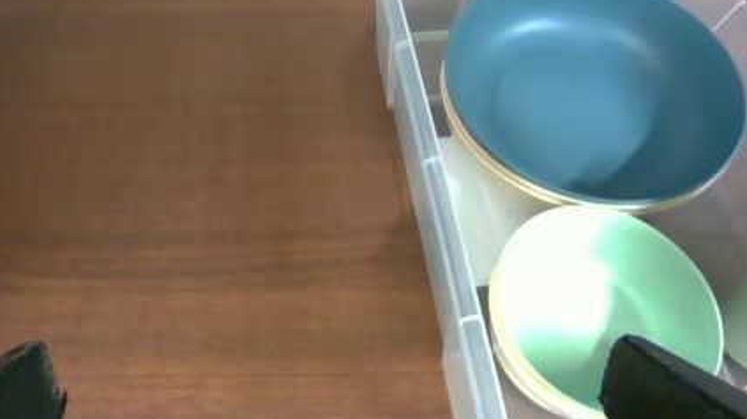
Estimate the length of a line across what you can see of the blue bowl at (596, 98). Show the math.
Physical size ≈ 20.0 cm
Edges: (443, 72), (745, 104)
Size in pixels = √((745 − 443)² + (104 − 72)²) = 304 px
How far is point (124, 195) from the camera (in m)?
0.429
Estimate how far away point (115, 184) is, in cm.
43.4
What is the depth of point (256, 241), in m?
0.409
